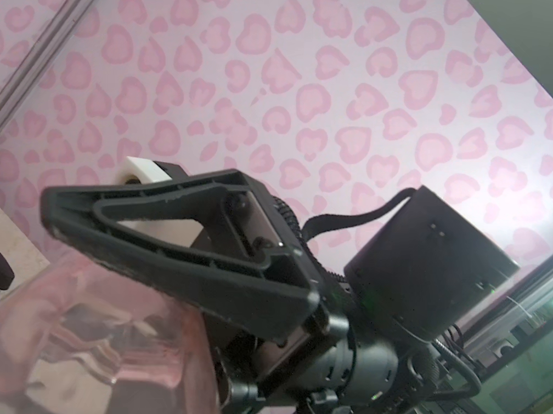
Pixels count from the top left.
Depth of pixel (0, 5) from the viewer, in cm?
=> About 60.0 cm.
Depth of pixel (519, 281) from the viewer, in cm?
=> About 81.5 cm.
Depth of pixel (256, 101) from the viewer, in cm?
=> About 78.6 cm.
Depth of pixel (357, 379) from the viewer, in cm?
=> About 19.3 cm.
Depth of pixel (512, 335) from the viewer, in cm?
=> About 75.0 cm.
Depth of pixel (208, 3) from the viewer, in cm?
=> About 76.4 cm.
